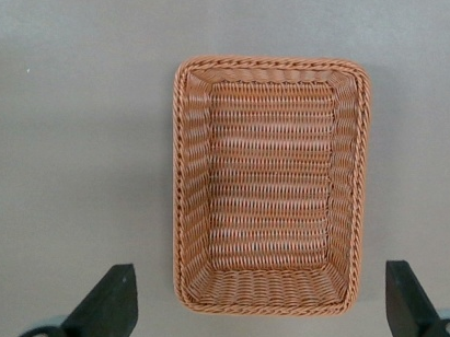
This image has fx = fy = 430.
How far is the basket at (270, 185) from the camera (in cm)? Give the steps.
True size ≈ 33.6 cm
Edge pixels: (266, 313), (273, 59)
Size in pixels = √((273 − 266)² + (313 − 59)²) = 254 px
Depth = focal length × true size / size in pixels = 430 × 33.6 / 254 = 56.9 cm
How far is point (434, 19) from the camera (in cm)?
56.8
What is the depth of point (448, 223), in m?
0.604
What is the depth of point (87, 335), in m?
0.114
